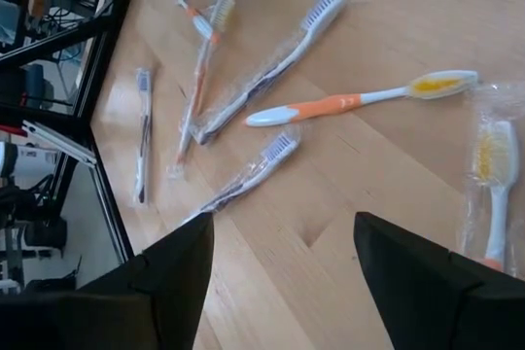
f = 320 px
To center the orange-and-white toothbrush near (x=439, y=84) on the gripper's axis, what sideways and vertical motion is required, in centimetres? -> right: 8.5, up: 4.2
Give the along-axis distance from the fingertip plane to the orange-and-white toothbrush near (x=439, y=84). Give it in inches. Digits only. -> 2.9
